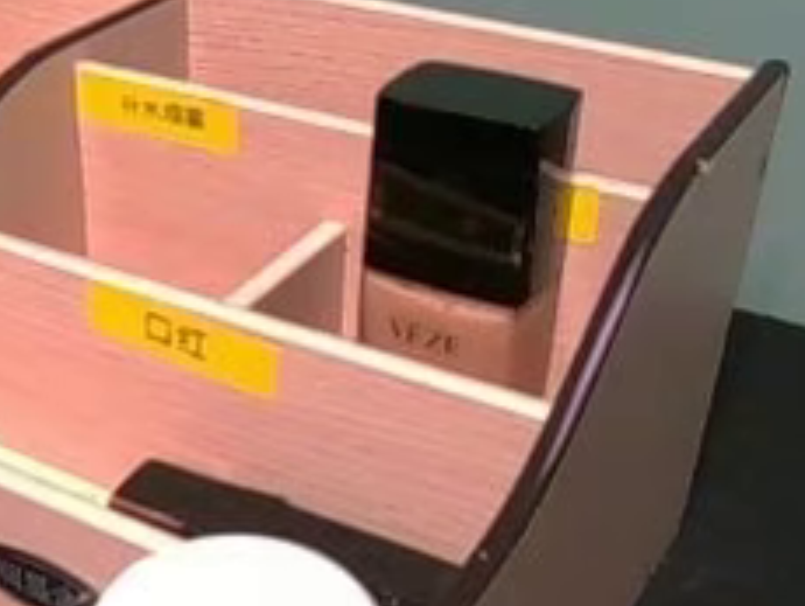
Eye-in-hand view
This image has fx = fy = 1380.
the black cap width, estimated:
1.4 inches
